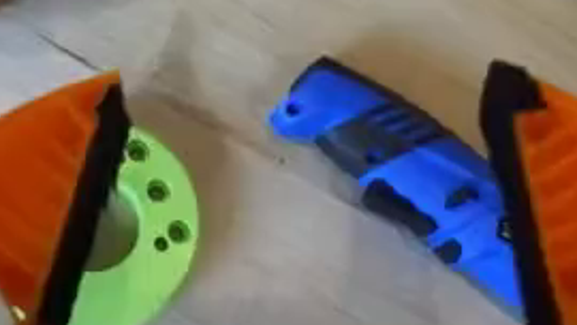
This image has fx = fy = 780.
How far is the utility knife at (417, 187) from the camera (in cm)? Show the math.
Real size ≈ 4.8 cm
Edges: (391, 223), (455, 137)
Size in the image = √((455 - 391)² + (223 - 137)²) = 107 px
Depth = focal length × real size / size in the image = 780 × 4.8 / 107 = 35.0 cm
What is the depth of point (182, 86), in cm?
36.6
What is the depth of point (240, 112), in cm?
36.9
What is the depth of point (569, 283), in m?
0.120
